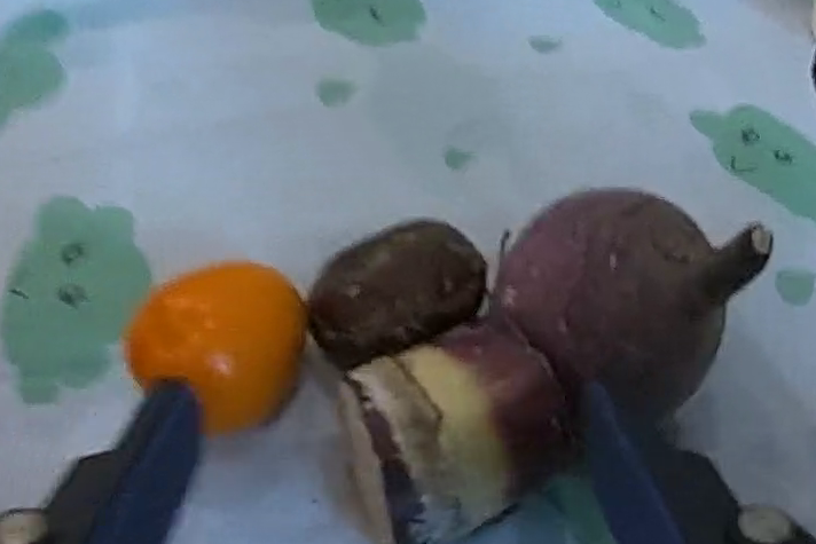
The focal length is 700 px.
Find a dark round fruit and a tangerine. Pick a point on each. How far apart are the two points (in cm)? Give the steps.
Dark round fruit: at (395, 286), depth ≈ 14.5 cm
Tangerine: at (221, 343), depth ≈ 13.2 cm
Difference across the image ≈ 3.5 cm
Depth difference = 14.5 - 13.2 = 1.3 cm
Total distance = √(difference across the image² + depth difference²) = √(3.5² + 1.3²) = 3.7 cm
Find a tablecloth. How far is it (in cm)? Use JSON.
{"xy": [235, 68], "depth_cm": 24.2}
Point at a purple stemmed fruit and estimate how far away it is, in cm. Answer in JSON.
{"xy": [621, 301], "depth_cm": 12.0}
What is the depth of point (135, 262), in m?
0.179
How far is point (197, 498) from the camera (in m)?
0.134
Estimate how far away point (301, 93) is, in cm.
23.3
